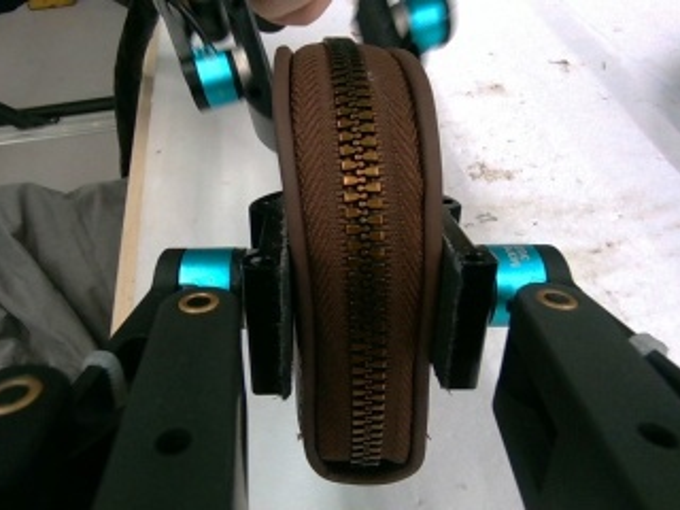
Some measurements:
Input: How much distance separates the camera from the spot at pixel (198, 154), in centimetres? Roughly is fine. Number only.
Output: 26
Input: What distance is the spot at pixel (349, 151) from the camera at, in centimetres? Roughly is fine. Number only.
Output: 9
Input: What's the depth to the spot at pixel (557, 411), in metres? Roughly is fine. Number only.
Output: 0.06
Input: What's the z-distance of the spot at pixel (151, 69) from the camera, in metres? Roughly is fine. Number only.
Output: 0.32
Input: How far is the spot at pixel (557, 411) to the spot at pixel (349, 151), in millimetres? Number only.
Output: 54
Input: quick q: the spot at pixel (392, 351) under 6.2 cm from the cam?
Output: no
